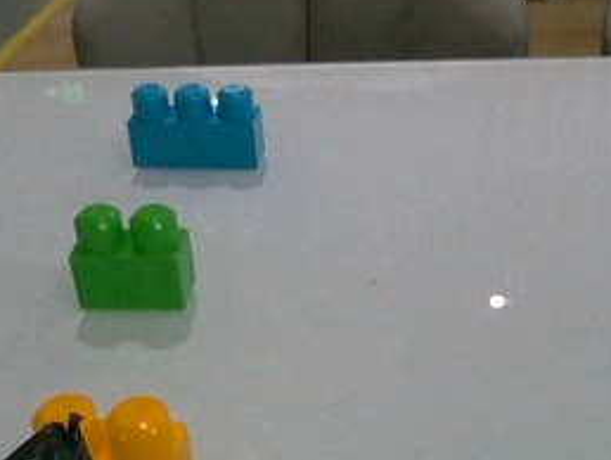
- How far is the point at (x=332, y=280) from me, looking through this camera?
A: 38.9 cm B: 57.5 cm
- B
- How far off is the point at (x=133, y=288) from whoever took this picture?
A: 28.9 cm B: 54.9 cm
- B
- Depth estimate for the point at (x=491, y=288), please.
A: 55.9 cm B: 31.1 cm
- A
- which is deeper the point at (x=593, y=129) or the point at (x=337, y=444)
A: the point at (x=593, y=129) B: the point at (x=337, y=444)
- A
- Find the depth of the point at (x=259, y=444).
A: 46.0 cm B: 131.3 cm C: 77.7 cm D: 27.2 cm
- A
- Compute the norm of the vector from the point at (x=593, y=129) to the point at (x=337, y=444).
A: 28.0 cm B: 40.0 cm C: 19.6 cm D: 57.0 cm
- B
